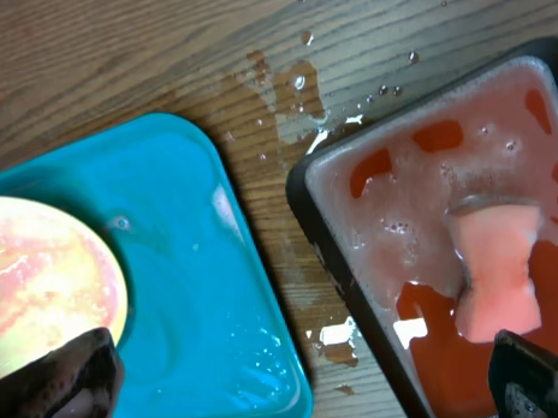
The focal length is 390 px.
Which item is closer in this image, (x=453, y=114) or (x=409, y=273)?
(x=453, y=114)

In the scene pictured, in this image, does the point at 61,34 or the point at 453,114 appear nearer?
the point at 453,114

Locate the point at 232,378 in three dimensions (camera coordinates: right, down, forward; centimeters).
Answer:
(-4.3, 15.9, 36.6)

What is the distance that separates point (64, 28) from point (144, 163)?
0.120 meters

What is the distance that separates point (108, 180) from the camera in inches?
13.20

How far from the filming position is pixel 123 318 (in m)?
0.371

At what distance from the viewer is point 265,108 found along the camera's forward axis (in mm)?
288

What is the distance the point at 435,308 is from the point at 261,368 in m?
0.164

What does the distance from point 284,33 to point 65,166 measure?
8.46 inches

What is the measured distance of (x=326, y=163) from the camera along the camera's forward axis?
0.922 feet

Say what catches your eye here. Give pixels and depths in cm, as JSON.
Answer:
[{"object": "pink sponge", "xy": [497, 276], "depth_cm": 24.6}]

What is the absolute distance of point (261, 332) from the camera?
1.124 ft

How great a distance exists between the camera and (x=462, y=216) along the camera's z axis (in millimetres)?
242

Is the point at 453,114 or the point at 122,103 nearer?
the point at 453,114

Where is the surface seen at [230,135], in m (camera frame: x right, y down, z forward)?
(-0.037, -0.056, 0.300)

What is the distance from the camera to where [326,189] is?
286 mm

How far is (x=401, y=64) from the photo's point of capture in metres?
0.256

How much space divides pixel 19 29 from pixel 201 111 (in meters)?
0.163
